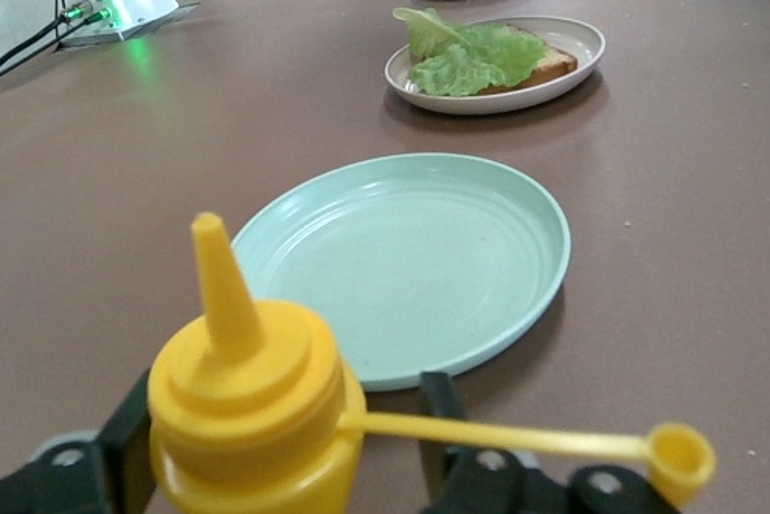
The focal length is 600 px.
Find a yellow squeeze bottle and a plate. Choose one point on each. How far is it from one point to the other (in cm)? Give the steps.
Yellow squeeze bottle: pixel (252, 385), depth ≈ 11.3 cm
Plate: pixel (427, 257), depth ≈ 35.5 cm
Gap in the image plane ≈ 6.8 cm
Depth gap = 35.5 - 11.3 = 24.2 cm
Total distance = sqrt(gap in the image plane^2 + depth gap^2) = sqrt(6.8^2 + 24.2^2) = 25.1 cm
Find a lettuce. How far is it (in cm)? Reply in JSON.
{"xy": [469, 59], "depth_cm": 51.5}
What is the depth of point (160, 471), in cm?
12.3
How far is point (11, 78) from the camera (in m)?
0.996
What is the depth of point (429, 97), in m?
0.501
